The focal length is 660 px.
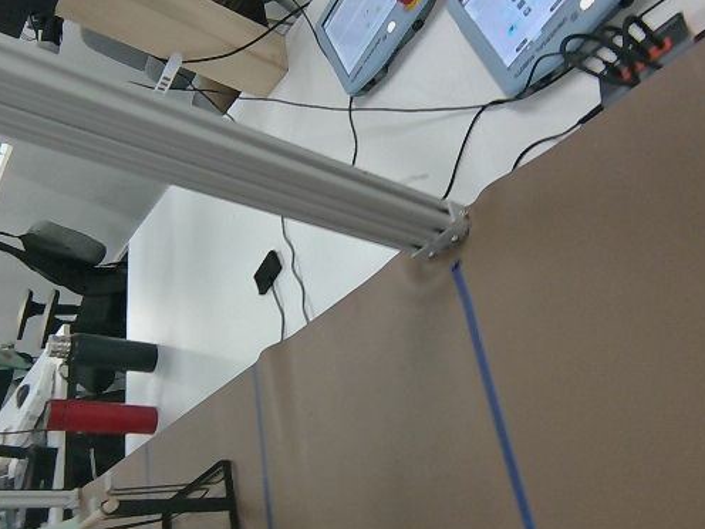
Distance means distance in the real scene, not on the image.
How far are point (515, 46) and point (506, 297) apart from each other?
32.5cm

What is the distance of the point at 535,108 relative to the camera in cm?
74.6

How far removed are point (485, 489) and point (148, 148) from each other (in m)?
0.392

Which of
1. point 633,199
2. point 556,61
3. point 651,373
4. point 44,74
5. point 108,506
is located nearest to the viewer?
point 44,74

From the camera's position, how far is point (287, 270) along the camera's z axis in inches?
43.83

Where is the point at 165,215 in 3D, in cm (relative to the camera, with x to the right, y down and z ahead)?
(-46.5, -12.1, 164.3)

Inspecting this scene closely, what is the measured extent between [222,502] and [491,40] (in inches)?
26.99

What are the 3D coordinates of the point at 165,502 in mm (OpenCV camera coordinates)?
(-242, 308, 839)

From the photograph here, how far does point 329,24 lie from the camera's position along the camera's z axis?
1.112 m

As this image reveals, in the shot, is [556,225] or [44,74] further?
[556,225]

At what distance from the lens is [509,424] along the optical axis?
55.4cm

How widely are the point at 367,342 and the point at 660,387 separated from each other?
33.8cm

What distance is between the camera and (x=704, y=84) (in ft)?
1.575

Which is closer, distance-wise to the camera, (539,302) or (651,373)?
(651,373)

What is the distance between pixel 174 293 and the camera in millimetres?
1498

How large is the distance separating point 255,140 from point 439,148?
411 mm

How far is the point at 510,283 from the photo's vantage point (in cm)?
58.4

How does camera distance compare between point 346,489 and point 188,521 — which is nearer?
point 346,489

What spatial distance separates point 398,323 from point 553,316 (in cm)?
19.4

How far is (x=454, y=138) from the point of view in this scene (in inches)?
33.35

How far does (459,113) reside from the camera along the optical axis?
2.779ft

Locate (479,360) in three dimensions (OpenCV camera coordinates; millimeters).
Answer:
(116, 88, 594)

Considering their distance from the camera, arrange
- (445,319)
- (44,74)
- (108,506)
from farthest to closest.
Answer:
(108,506), (445,319), (44,74)
